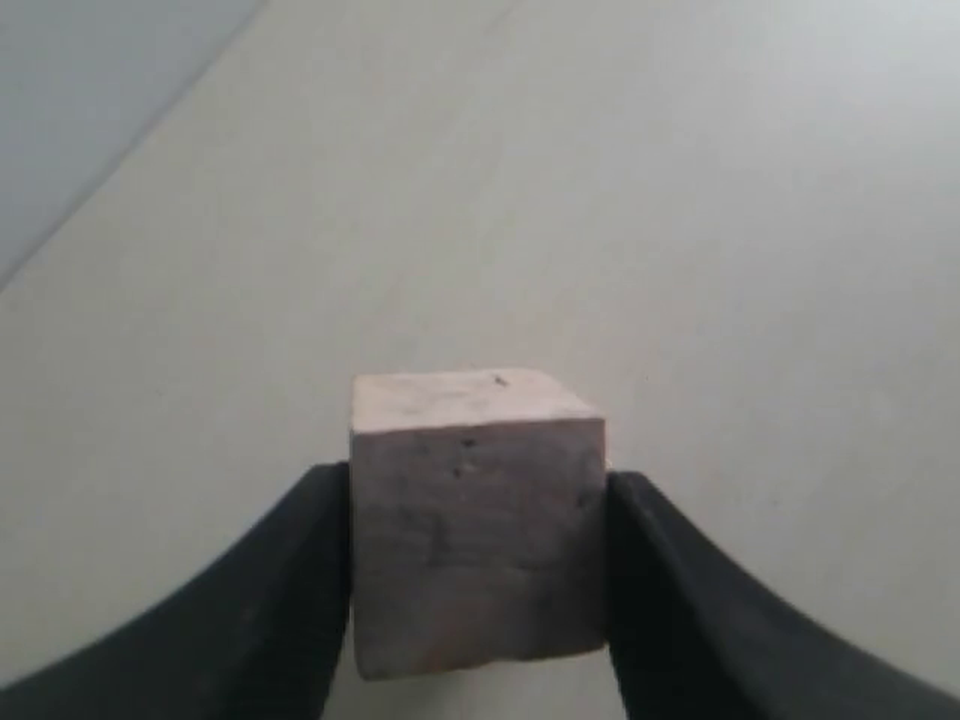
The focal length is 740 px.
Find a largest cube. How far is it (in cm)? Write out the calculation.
Position in the image: (477, 471)
Edges: (352, 526), (602, 520)
Span in pixels = √((602 − 352)² + (526 − 520)²) = 250 px
True span ≈ 3.7 cm
Depth = focal length × true span / span in pixels = 740 × 3.7 / 250 = 11.0 cm
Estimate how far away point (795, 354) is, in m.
0.441
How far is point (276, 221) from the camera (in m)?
0.470
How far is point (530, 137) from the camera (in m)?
0.483
